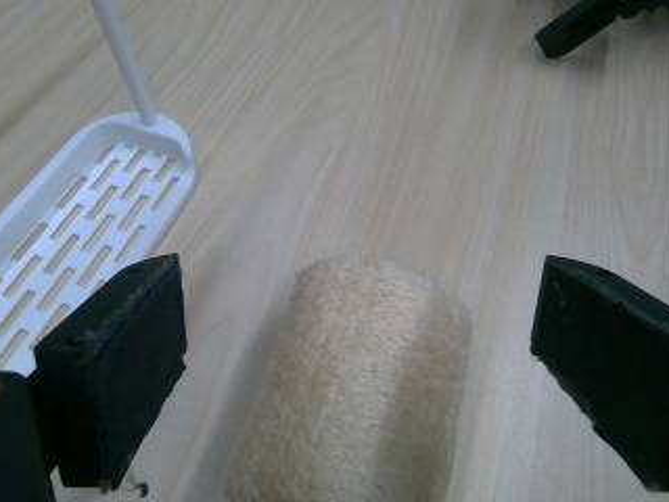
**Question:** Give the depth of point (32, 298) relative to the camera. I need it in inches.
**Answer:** 7.6 inches or so.

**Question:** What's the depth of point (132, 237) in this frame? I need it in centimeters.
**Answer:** Roughly 21.2 centimeters from the viewpoint.

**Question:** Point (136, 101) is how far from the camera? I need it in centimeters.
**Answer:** That's 21.6 centimeters.

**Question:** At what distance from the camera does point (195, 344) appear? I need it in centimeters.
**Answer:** About 18.7 centimeters from the camera.

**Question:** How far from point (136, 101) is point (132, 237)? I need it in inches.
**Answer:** Around 2.6 inches.

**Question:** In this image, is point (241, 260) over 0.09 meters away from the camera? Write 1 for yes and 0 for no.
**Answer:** 1

